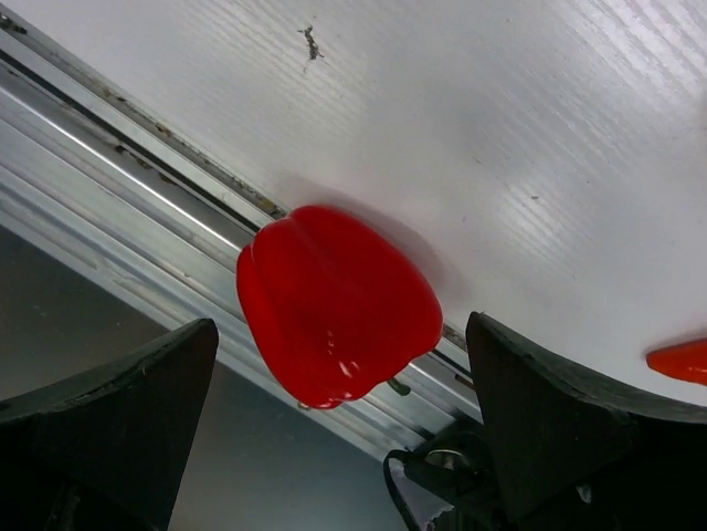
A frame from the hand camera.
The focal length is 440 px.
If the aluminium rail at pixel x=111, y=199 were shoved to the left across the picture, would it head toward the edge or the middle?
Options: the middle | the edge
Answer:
the edge
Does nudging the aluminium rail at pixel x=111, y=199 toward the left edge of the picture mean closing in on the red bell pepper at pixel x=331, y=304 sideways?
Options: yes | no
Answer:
no
